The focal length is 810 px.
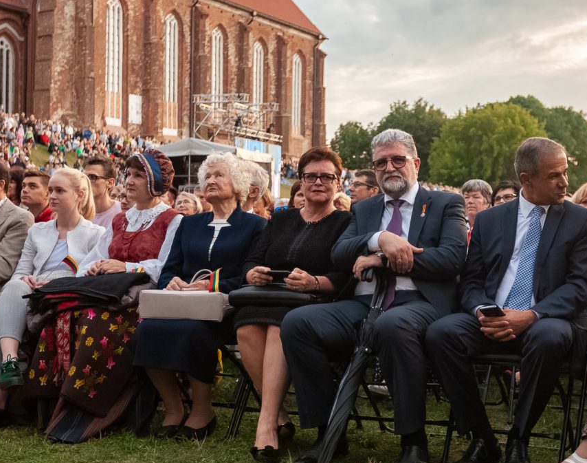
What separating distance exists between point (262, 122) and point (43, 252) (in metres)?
49.4

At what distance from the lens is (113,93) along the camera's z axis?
144 ft

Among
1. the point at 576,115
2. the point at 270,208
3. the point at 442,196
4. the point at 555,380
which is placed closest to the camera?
the point at 555,380

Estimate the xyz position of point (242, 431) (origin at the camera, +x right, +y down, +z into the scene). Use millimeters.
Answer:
(-349, 1383, 5584)

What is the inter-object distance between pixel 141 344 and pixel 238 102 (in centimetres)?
4397

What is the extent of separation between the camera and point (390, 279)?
5.01m

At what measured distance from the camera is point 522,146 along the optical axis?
4934 millimetres

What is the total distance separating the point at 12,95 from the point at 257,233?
129 ft

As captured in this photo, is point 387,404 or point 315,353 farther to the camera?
point 387,404

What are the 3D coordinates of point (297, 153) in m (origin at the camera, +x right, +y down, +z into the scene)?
(0.27, -5.59, 57.56)

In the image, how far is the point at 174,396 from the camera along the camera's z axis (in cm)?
560

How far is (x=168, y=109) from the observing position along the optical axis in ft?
157

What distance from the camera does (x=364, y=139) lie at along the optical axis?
240ft

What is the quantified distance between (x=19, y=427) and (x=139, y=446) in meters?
1.19

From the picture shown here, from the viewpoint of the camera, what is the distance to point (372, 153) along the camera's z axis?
531cm

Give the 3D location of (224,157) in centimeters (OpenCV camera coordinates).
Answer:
(-52, -55, 607)

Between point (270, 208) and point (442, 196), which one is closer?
point (442, 196)

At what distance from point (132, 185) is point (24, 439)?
2005 millimetres

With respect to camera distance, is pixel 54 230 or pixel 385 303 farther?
pixel 54 230

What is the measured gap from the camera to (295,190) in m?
8.42

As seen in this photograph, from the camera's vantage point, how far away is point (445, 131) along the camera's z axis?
65.0 m

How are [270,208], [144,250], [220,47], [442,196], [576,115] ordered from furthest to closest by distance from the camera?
[576,115] → [220,47] → [270,208] → [144,250] → [442,196]

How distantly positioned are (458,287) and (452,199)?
56 centimetres
